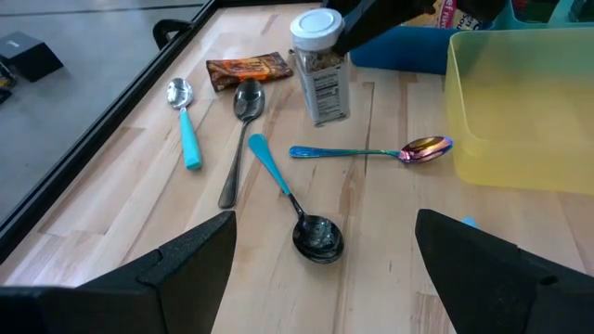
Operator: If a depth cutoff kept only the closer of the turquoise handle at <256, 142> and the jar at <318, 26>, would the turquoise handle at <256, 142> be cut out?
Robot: yes
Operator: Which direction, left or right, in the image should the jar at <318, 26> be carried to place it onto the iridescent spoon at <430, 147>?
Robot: right
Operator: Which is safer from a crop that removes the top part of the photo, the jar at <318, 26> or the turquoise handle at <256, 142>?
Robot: the turquoise handle
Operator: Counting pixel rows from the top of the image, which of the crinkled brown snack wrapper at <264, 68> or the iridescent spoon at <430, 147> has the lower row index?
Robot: the crinkled brown snack wrapper
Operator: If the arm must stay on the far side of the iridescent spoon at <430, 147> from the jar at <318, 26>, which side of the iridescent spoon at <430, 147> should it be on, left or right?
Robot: right
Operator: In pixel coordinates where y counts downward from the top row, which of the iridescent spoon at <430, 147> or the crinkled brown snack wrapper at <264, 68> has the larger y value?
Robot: the iridescent spoon
